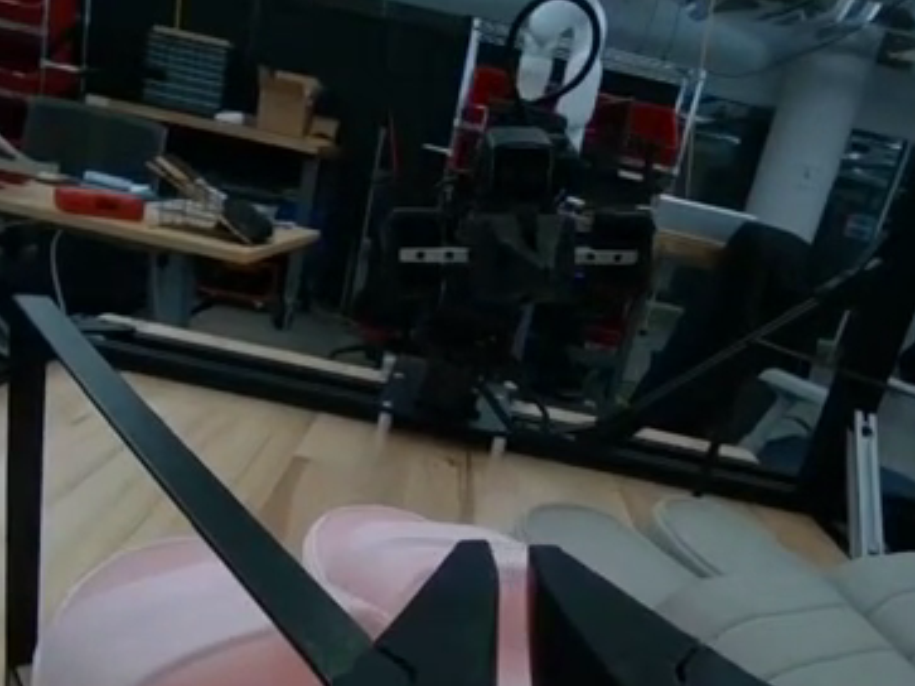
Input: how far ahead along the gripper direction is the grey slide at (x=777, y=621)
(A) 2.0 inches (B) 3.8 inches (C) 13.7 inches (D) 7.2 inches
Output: D
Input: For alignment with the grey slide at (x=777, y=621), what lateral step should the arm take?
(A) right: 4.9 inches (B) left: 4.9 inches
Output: A
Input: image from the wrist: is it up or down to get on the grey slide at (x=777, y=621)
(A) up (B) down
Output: B
